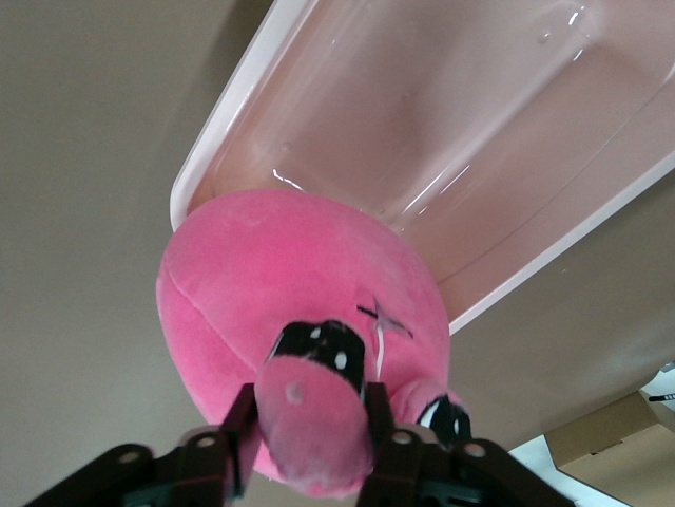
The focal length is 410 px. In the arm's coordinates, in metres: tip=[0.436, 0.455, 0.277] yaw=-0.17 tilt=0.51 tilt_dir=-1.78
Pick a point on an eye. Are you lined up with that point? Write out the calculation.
Eye: at (313, 418)
Going straight down, the gripper lands at: (330, 149)
Offset right in the image: about 0.003 m
Offset up in the image: about 0.025 m (as if seen from straight overhead; perspective puts the point's pixel below the landing spot)
Image right, in the arm's axes = (cos(yaw), sin(yaw)) = (cos(-0.17), sin(-0.17)) = (0.986, -0.169)
Image up, in the arm's axes = (-sin(yaw), cos(yaw)) = (0.169, 0.986)
Move = offset right * image right + offset up * image up = 0.003 * (0.986, -0.169) + 0.025 * (0.169, 0.986) = (0.007, 0.024) m
Goal = tip + move = (0.436, 0.455) + (0.007, 0.024) = (0.443, 0.479) m
Distance to move = sqrt(0.007^2 + 0.024^2) = 0.025 m
Lined up (within 0.02 m)? 0.025 >= 0.02, so no
